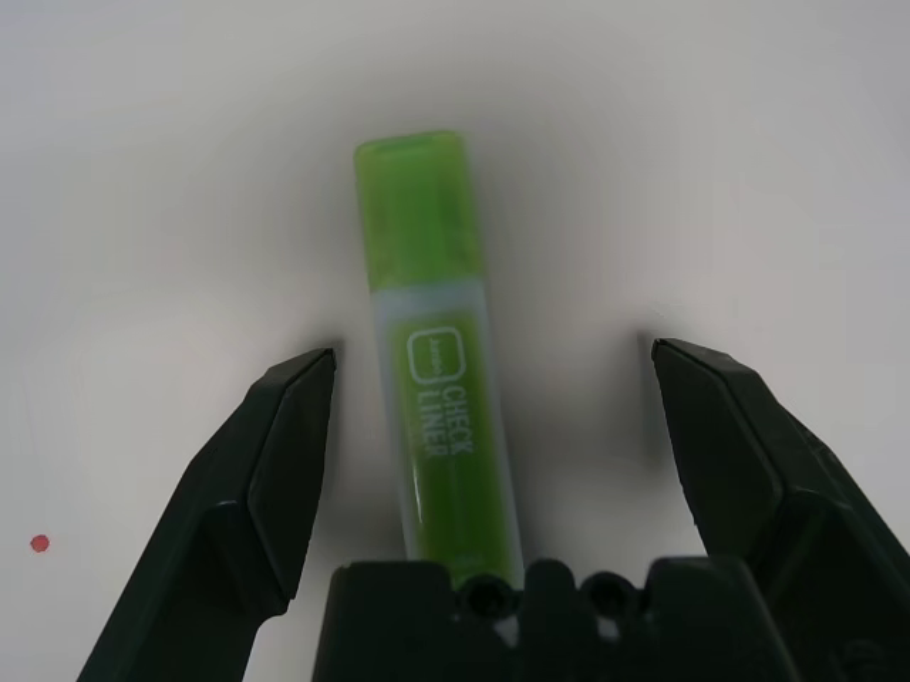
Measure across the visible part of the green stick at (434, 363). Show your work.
Real size ≈ 2.3 cm
Edges: (381, 371), (491, 356)
Size in the image = √((491 - 381)² + (371 - 356)²) = 111 px
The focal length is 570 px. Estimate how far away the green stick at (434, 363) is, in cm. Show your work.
Distance from the camera = focal length × real size / size in the image = 570 × 2.3 / 111 = 11.8 cm
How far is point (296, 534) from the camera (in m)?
0.10
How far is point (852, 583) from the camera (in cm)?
6.8
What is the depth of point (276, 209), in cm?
12.5
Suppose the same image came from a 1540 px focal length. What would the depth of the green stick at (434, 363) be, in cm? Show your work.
Distance from the camera = focal length × real size / size in the image = 1540 × 2.3 / 111 = 31.9 cm
